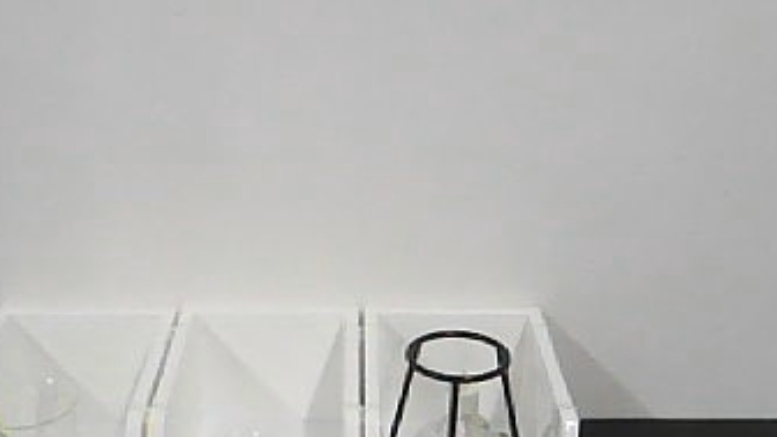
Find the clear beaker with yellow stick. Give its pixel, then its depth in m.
(31, 401), 0.993 m
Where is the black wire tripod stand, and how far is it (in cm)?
(500, 366), 98.7 cm
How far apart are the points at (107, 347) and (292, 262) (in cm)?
17.7
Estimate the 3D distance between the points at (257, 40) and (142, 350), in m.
0.28
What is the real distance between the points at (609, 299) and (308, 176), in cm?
28.0
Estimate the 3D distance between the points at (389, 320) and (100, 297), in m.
0.25
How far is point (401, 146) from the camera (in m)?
0.93
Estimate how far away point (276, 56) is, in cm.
90.2
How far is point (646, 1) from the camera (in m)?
0.89
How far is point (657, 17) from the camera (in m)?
0.89
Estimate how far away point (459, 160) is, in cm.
93.6
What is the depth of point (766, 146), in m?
0.94
